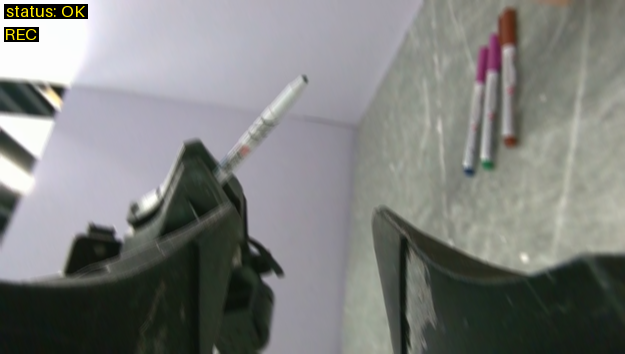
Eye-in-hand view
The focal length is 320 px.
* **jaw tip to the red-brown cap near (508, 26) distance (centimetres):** 29.7
